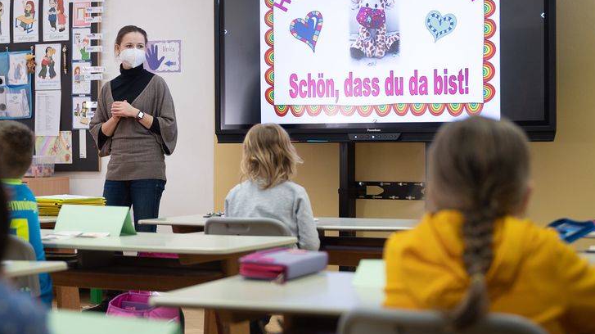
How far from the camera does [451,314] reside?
1.13 m

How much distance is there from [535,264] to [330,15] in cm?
355

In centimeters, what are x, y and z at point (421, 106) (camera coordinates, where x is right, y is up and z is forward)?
(64, 32, 451)

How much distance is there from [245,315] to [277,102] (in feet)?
10.2

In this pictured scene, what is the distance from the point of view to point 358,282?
1723 millimetres

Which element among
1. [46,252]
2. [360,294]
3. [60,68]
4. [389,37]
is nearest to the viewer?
[360,294]

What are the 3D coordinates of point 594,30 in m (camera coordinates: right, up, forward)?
(1.52, 0.70, 4.47)

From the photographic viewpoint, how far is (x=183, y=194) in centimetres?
527

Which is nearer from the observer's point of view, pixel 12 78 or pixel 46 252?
pixel 46 252

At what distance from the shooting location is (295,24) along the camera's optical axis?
15.5ft

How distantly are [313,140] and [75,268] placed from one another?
194cm

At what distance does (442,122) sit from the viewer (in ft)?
14.7

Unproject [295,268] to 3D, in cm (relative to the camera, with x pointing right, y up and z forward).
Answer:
(0, -21, 178)

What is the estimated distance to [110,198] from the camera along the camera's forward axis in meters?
4.24

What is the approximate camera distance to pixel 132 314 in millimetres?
3506

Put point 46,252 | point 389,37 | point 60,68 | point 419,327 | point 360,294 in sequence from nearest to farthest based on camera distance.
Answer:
point 419,327 < point 360,294 < point 46,252 < point 389,37 < point 60,68

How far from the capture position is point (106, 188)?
4.25m

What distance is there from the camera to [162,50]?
5.27 m

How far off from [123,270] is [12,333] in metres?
2.22

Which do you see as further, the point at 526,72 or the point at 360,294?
the point at 526,72

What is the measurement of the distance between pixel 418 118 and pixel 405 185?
423 millimetres

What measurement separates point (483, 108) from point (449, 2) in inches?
22.6

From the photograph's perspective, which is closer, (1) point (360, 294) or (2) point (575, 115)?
(1) point (360, 294)
